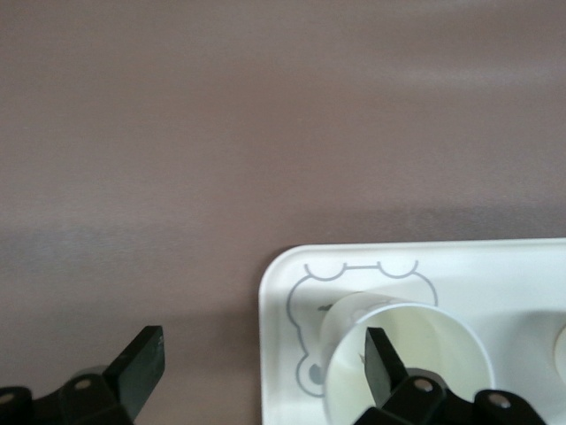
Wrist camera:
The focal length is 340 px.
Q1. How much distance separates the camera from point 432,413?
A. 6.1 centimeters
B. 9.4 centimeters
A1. B. 9.4 centimeters

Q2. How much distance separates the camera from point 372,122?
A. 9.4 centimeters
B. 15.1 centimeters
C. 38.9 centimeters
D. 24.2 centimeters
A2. D. 24.2 centimeters

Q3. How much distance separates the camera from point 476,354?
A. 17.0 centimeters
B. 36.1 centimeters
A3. A. 17.0 centimeters

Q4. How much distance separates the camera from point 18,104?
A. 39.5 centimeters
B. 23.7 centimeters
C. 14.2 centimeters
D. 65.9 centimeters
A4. B. 23.7 centimeters

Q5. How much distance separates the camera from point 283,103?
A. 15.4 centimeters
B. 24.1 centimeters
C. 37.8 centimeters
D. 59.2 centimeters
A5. B. 24.1 centimeters

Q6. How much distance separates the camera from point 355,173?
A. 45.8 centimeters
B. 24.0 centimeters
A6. B. 24.0 centimeters

